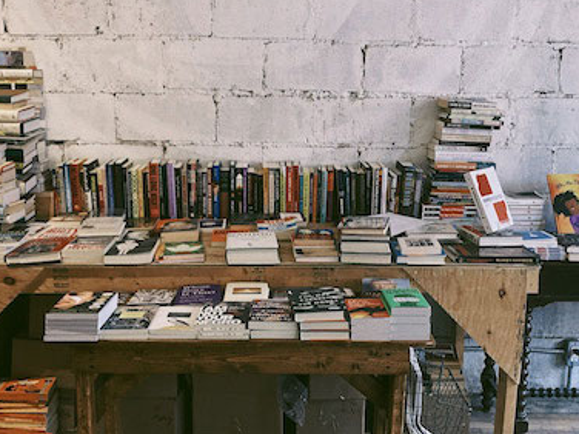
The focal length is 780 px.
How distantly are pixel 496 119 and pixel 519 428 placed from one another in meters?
1.28

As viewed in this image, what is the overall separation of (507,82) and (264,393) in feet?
5.54

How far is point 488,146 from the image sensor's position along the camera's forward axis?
335cm

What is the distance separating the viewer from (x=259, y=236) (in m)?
2.91

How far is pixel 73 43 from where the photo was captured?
3297 mm

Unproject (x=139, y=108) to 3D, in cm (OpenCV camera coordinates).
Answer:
(-64, -46, 336)

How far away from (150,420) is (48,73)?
1.51 meters

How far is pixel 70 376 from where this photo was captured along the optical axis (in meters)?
2.96

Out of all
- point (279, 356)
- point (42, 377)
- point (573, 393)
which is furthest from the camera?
point (573, 393)

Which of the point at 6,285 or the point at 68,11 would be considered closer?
the point at 6,285

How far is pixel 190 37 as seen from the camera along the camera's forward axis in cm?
329

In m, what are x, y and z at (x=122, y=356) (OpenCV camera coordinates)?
(-0.51, 0.43, 2.40)

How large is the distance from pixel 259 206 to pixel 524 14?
4.60 feet

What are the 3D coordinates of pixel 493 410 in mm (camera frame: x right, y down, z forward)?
(940, 890, 3576)

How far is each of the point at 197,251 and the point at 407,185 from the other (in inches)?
37.8

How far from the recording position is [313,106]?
337cm

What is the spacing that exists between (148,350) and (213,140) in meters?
1.24

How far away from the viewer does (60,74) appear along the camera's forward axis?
3.33m

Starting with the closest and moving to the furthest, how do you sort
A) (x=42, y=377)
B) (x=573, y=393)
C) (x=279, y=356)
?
(x=279, y=356) < (x=42, y=377) < (x=573, y=393)

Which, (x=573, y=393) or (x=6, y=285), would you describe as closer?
(x=6, y=285)

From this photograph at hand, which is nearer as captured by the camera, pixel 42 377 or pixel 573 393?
pixel 42 377

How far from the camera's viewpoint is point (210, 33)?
3286mm

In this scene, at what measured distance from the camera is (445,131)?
326cm
